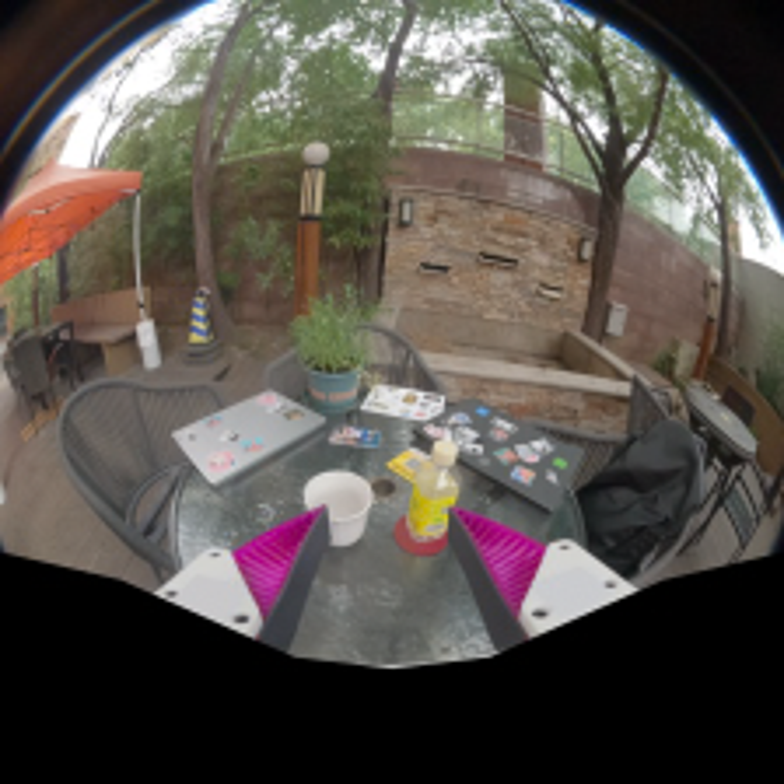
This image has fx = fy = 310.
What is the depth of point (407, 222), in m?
3.174
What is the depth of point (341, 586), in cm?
35.5
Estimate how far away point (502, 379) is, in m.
1.901
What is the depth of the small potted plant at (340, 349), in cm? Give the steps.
Actual size ≈ 16.9 cm
Opposite edges: (296, 344), (365, 353)
Apparent size = √((365 - 296)² + (353 - 344)²) = 70 px
Distance = focal length × actual size / apparent size = 310 × 16.9 / 70 = 74.8 cm
